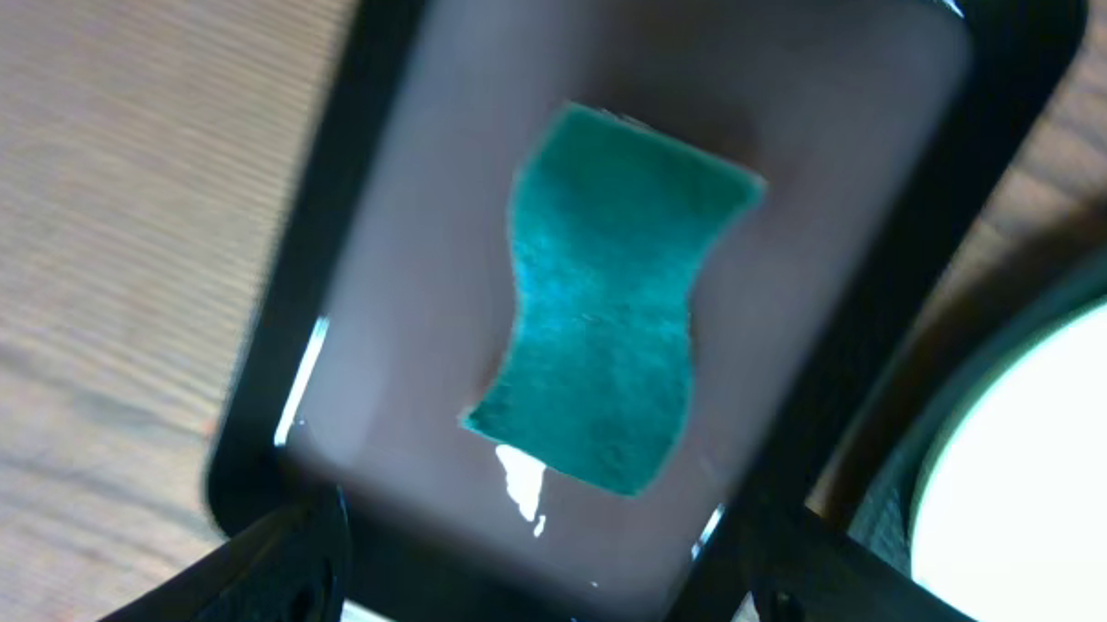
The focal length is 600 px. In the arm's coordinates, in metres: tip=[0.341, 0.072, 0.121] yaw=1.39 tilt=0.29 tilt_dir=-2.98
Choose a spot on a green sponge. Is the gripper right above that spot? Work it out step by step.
Green sponge: pixel (608, 324)
Spot straight below the gripper: (575, 351)
Gap right in the picture: about 0.010 m
Gap up in the picture: about 0.010 m
Picture right, in the arm's axes = (cos(yaw), sin(yaw)) = (cos(1.39), sin(1.39)) = (0.180, 0.984)
Picture up, in the arm's axes = (-sin(yaw), cos(yaw)) = (-0.984, 0.180)
Move = gap right * picture right + gap up * picture up = 0.010 * (0.180, 0.984) + 0.010 * (-0.984, 0.180) = (-0.008, 0.012) m
Target = tip + move = (0.341, 0.072) + (-0.008, 0.012) = (0.333, 0.084) m
Length of the move = sqrt((-0.008)^2 + 0.012^2) = 0.014 m
Lined up (within 0.02 m)? 0.014 < 0.02, so yes
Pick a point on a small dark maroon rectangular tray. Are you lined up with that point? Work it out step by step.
Small dark maroon rectangular tray: pixel (414, 251)
Spot straight below the gripper: (575, 351)
Gap right in the picture: about -0.062 m
Gap up in the picture: about 0.030 m
Picture right, in the arm's axes = (cos(yaw), sin(yaw)) = (cos(1.39), sin(1.39)) = (0.180, 0.984)
Picture up, in the arm's axes = (-sin(yaw), cos(yaw)) = (-0.984, 0.180)
Move = gap right * picture right + gap up * picture up = -0.062 * (0.180, 0.984) + 0.030 * (-0.984, 0.180) = (-0.041, -0.056) m
Target = tip + move = (0.341, 0.072) + (-0.041, -0.056) = (0.300, 0.016) m
Length of the move = sqrt((-0.041)^2 + (-0.056)^2) = 0.069 m
Lined up (within 0.02 m)? 0.069 >= 0.02, so no
